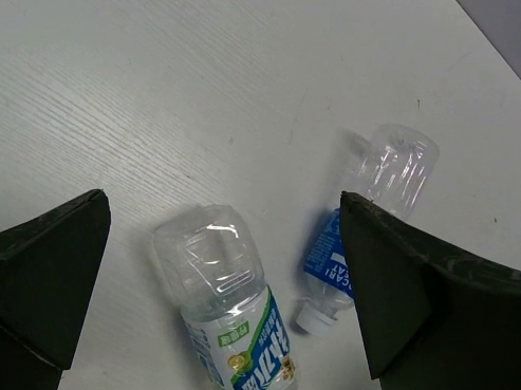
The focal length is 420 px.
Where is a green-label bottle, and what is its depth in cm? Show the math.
Location: (228, 319)
Opposite edges: (186, 327), (272, 294)
Size in pixels = √((272 − 186)² + (327 − 294)²) = 92 px
Actual size ≈ 6.9 cm
Distance = focal length × actual size ÷ size in pixels = 420 × 6.9 ÷ 92 = 31.5 cm
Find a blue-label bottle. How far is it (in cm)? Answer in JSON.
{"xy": [397, 168], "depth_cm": 38.7}
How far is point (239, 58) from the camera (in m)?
0.383
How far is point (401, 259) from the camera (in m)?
0.092
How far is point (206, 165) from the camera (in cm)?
35.9
